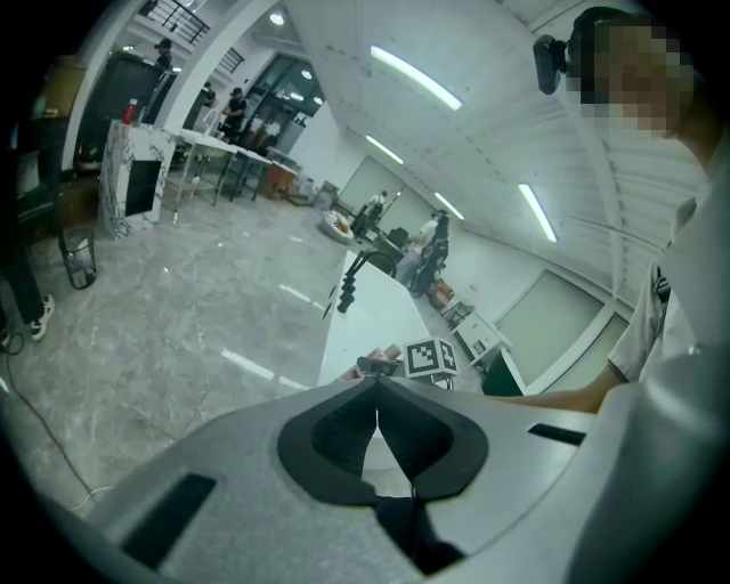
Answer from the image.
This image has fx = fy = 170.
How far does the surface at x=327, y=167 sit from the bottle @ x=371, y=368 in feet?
18.6 ft

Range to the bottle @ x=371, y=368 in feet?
1.2 ft

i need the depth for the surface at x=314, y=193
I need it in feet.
15.3 ft

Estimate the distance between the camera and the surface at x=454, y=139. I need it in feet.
7.3 ft

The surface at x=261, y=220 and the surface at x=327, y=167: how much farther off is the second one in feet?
6.8 ft

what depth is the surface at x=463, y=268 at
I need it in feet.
16.0 ft

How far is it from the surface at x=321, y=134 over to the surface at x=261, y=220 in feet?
12.9 ft

